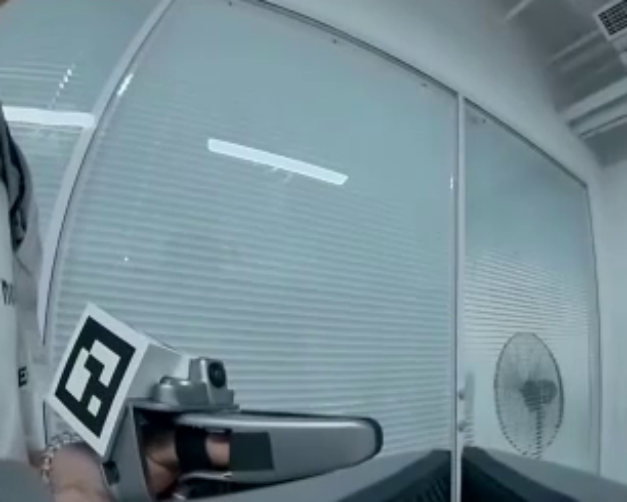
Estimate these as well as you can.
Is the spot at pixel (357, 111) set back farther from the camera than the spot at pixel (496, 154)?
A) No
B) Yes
A
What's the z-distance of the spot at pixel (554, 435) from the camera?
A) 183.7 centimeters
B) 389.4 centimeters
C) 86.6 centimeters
C
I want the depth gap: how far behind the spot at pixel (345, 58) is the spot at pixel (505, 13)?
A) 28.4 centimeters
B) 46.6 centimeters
B
